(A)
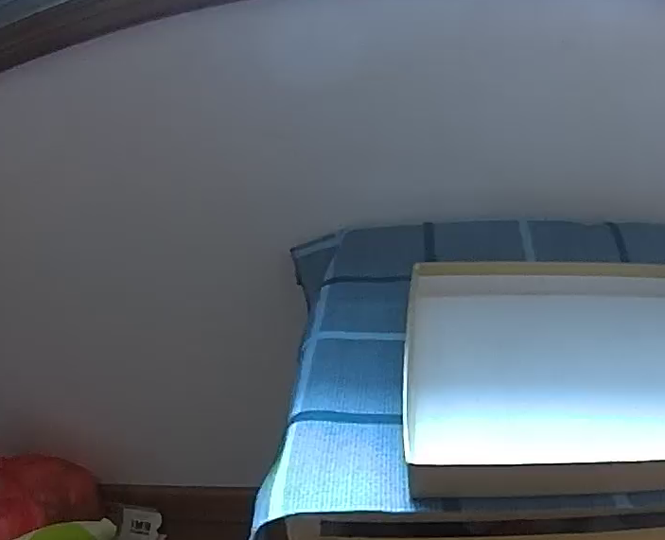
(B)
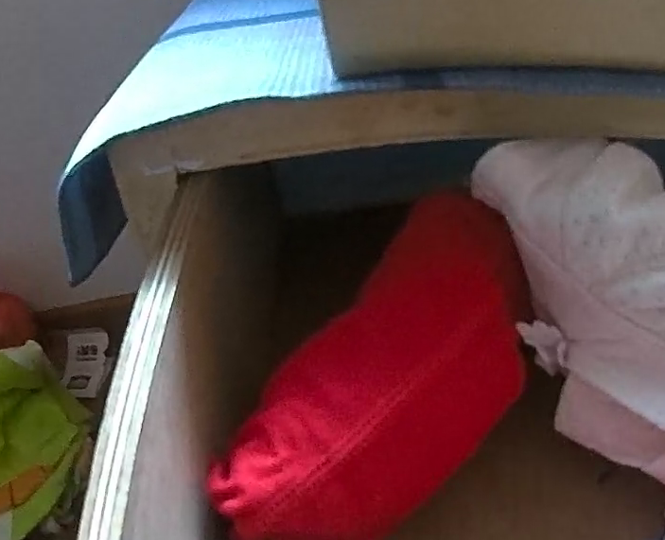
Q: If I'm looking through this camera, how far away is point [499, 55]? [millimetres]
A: 144 mm
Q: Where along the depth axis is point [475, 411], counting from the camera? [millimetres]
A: 153 mm
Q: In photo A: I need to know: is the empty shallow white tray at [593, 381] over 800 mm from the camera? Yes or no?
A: No
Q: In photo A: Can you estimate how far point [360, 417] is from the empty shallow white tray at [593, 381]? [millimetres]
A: 167 mm
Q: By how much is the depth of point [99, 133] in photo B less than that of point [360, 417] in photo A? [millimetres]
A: 204 mm
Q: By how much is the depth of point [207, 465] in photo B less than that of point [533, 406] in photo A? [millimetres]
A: 211 mm
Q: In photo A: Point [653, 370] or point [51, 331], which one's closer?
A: Point [653, 370]
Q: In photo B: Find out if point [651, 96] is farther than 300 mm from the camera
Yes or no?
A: No
